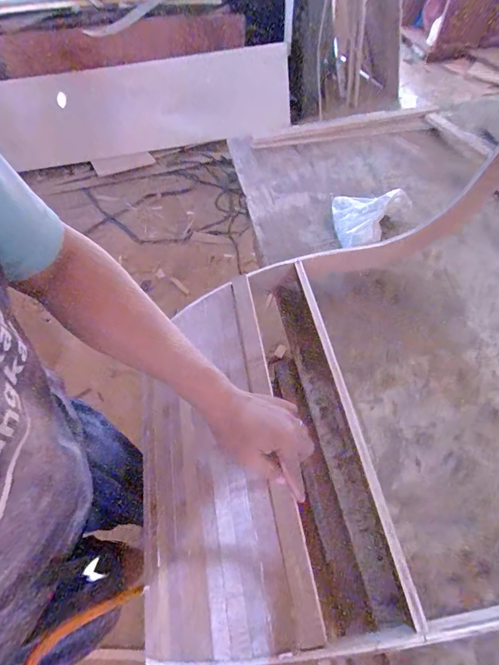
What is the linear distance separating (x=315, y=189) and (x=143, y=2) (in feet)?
6.282

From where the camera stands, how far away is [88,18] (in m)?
2.035

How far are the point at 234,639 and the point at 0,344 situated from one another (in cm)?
38.2

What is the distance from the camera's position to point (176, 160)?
7.847ft

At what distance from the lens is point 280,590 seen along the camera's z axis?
38.3 centimetres

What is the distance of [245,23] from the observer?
208.3 cm

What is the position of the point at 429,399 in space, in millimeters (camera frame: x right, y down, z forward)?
(263, 98, 526)

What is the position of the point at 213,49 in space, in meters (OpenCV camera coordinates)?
(-0.232, -1.819, 2.309)

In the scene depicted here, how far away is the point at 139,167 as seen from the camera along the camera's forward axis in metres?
2.423

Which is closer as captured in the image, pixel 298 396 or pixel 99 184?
pixel 298 396

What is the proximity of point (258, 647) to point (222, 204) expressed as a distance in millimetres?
2246

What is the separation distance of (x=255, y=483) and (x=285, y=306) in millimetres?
299

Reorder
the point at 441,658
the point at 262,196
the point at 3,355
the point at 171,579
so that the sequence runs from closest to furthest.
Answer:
the point at 3,355 < the point at 441,658 < the point at 171,579 < the point at 262,196

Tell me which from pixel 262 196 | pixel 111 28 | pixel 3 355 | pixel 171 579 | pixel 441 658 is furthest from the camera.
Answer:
pixel 111 28

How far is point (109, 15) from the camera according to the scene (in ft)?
6.564

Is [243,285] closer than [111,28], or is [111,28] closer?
[243,285]

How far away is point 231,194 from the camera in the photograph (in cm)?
228.6

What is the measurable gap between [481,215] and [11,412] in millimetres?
945

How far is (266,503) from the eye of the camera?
425 millimetres

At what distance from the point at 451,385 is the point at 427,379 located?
3.5cm

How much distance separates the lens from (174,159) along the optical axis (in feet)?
7.844

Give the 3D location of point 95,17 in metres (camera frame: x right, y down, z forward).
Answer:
(-0.862, -1.767, 2.018)

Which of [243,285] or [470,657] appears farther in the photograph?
[243,285]
